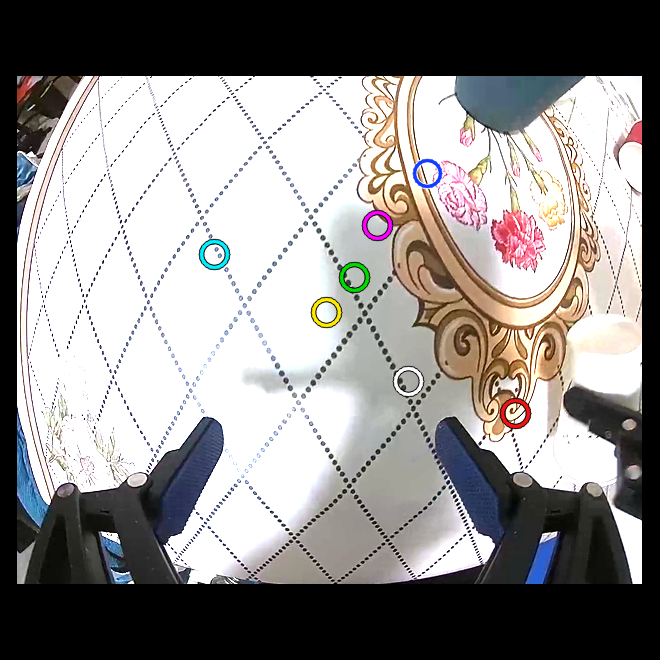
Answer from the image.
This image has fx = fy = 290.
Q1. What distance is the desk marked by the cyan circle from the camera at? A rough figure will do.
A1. That's 23 cm.

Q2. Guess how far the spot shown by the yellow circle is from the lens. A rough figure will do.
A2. Its depth is about 23 cm.

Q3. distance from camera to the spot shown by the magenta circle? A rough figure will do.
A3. Close to 23 cm.

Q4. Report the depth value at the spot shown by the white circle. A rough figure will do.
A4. I'd estimate 24 cm.

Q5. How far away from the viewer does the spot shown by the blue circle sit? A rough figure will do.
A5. That's 23 cm.

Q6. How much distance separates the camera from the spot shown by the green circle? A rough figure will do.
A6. It's about 23 cm away.

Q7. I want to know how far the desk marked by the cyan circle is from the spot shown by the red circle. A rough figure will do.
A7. approx 33 cm

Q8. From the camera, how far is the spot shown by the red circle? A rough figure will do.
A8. Approximately 24 cm.

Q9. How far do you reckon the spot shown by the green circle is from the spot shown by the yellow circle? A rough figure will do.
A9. roughly 4 cm

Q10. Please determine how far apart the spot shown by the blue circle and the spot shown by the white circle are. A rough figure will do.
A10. About 19 cm, straight-line.

